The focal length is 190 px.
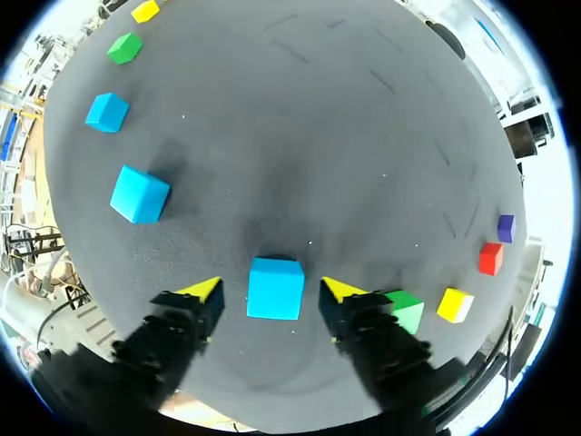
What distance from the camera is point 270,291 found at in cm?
9.3

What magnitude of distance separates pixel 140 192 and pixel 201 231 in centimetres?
5.0

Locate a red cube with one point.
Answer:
[490,259]

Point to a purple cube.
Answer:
(506, 228)

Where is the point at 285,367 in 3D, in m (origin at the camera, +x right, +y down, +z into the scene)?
(0.006, 0.135, 0.126)

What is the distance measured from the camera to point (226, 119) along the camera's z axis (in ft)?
0.408

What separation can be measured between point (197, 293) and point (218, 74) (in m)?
0.159

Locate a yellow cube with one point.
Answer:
(454,304)

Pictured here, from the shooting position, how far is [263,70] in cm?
12.4

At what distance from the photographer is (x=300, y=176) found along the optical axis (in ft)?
0.409

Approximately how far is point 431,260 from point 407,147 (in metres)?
0.100

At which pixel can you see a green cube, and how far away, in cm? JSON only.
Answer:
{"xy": [404, 312], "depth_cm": 9.6}

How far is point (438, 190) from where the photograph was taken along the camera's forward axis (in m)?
0.126

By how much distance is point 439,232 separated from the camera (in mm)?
126

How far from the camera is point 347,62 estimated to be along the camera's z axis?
12.5 centimetres

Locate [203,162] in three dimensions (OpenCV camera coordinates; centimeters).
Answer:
(-5.2, -3.5, 12.4)

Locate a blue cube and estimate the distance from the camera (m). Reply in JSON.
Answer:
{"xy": [274, 287], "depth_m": 0.093}

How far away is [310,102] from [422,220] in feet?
0.425

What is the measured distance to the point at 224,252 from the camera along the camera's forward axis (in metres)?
0.125
